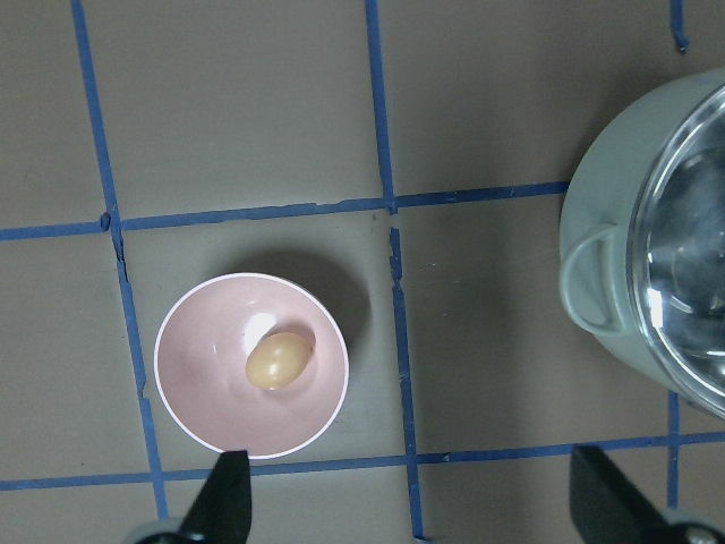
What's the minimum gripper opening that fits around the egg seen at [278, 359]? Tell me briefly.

In reality, the egg seen at [278, 359] is 4.5 centimetres wide.

